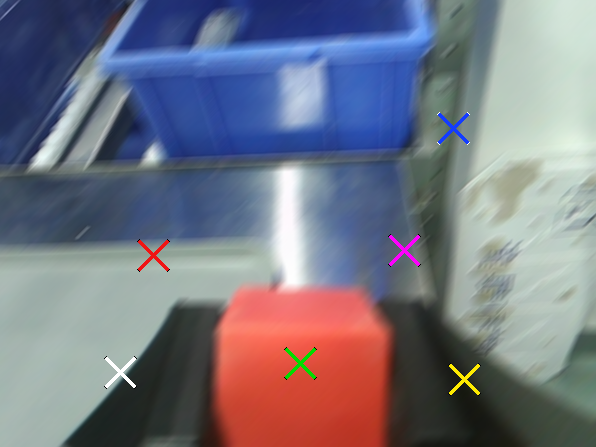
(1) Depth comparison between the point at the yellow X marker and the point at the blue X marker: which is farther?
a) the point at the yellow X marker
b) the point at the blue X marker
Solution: b)
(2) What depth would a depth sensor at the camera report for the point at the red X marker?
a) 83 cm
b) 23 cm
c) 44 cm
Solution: c)
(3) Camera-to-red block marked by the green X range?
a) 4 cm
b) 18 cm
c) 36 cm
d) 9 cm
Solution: d)
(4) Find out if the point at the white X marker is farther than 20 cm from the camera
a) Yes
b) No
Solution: a)
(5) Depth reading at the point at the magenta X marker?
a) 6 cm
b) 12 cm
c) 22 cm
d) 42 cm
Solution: d)
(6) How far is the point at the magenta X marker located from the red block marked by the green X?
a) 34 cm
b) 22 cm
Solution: a)
